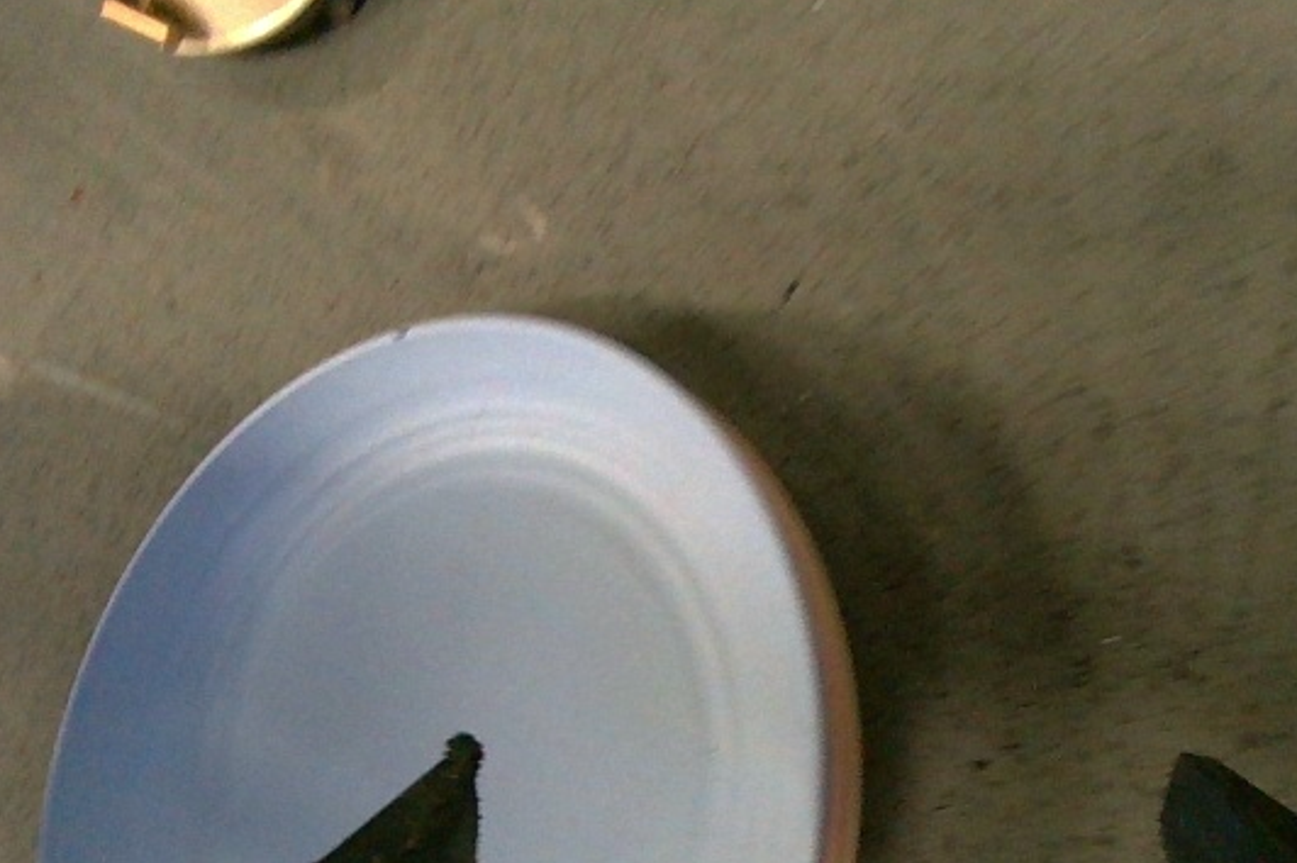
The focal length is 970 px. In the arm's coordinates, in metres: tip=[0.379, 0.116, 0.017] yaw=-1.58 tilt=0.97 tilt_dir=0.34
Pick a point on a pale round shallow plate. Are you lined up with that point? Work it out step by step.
Pale round shallow plate: at (483, 527)
Where the gripper would land if it went straight down: (1012, 857)
Gap right in the picture ~ -0.124 m
Gap up in the picture ~ 0.084 m
Picture right, in the arm's axes = (cos(yaw), sin(yaw)) = (cos(-1.58), sin(-1.58)) = (-0.009, -1.000)
Picture up, in the arm's axes = (-sin(yaw), cos(yaw)) = (1.000, -0.009)
Move = gap right * picture right + gap up * picture up = -0.124 * (-0.009, -1.000) + 0.084 * (1.000, -0.009) = (0.085, 0.123) m
Goal = tip + move = (0.379, 0.116) + (0.085, 0.123) = (0.464, 0.239) m
Distance to move = sqrt(0.085**2 + 0.123**2) = 0.150 m
Lined up (within 0.02 m)? 0.150 >= 0.02, so no
